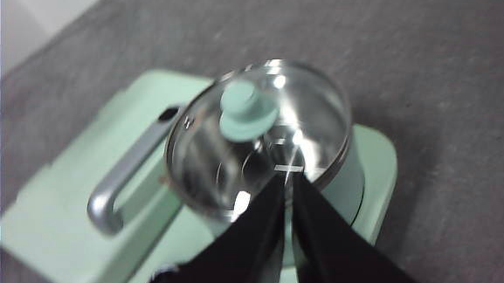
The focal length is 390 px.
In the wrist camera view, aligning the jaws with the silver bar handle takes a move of 15.3 cm to the left and 15.3 cm down.
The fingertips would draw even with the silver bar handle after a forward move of 17.3 cm.
